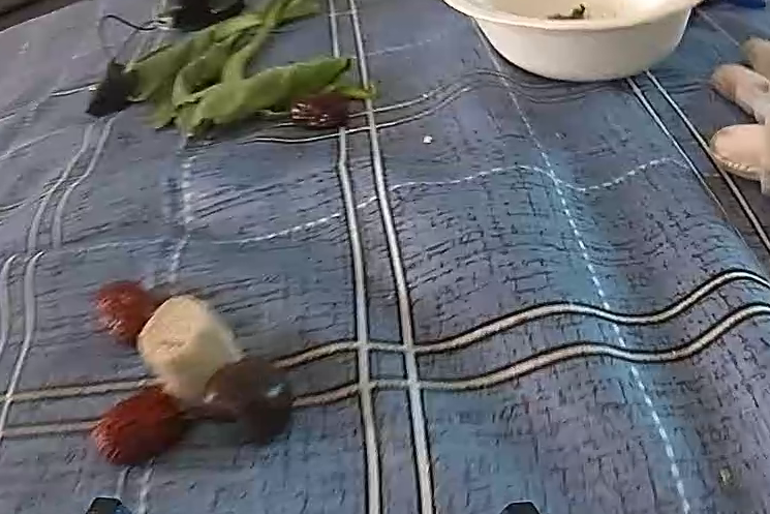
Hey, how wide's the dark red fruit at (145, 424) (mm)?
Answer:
20 millimeters
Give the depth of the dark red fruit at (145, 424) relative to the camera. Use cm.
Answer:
19.1 centimeters
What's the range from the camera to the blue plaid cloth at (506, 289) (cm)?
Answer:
19.7 centimeters
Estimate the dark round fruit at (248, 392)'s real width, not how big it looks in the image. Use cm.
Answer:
2.6 centimeters
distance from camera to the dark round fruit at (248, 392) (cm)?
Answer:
18.3 centimeters
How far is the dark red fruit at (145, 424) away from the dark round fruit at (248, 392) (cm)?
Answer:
3.6 centimeters
